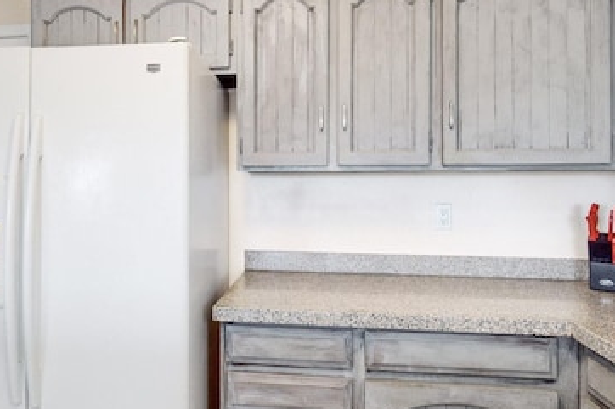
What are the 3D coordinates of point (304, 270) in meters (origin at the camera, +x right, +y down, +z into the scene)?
(-0.02, 0.28, 2.33)

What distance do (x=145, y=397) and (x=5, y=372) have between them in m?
0.45

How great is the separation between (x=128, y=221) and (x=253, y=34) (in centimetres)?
91

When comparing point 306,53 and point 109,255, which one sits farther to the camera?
point 306,53

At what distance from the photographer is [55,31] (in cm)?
208

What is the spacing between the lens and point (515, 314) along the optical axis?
1.69 m

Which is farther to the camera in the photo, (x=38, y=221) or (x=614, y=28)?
(x=614, y=28)

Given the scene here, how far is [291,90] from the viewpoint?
2.04 metres

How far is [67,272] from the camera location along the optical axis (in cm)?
157

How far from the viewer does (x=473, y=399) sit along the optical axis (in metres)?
1.68

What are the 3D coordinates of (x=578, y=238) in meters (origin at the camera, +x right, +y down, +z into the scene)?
(1.07, 0.13, 2.27)

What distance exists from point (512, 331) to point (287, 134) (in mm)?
1011

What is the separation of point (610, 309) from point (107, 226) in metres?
1.58

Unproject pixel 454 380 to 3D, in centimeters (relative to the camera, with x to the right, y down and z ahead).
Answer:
(43, 53, 170)

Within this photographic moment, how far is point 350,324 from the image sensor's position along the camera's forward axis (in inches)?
65.9

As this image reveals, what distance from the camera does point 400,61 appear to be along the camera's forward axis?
2011 millimetres

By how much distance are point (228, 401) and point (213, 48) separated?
51.1 inches

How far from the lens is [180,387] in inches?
62.8

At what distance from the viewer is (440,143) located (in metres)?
2.03

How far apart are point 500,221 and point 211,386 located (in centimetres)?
134

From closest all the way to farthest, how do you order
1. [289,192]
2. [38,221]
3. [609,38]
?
[38,221]
[609,38]
[289,192]

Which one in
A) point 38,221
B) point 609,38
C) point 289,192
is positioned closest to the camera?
point 38,221

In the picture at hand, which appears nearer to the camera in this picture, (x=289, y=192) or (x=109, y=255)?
(x=109, y=255)
